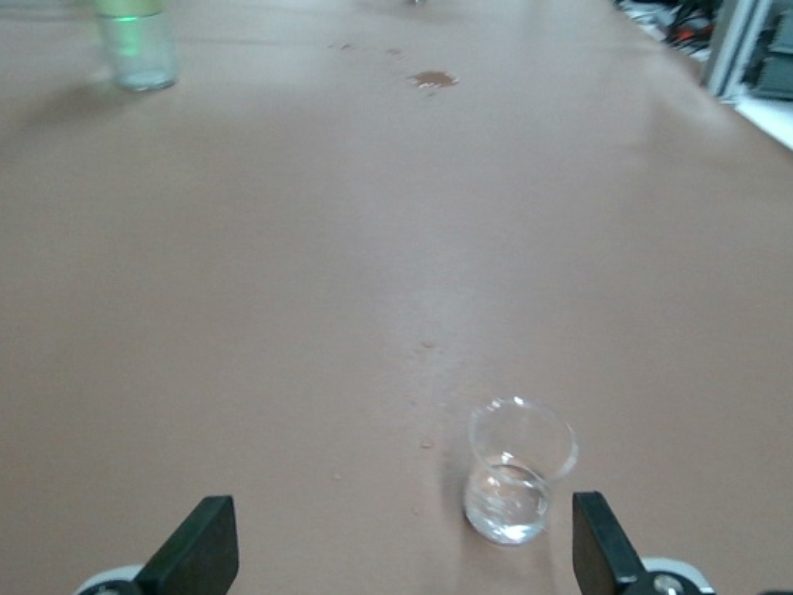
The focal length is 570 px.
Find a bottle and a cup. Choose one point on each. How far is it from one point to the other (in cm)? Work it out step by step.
Bottle: at (136, 31), depth ~ 65.7 cm
Cup: at (524, 449), depth ~ 33.6 cm
Offset across the image ~ 56.4 cm
Depth offset = 65.7 - 33.6 = 32.1 cm
Straight-line distance = sqrt(offset across the image**2 + depth offset**2) = sqrt(56.4**2 + 32.1**2) = 64.9 cm
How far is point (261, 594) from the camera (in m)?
0.264
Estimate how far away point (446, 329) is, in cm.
41.0
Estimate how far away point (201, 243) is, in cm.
46.8
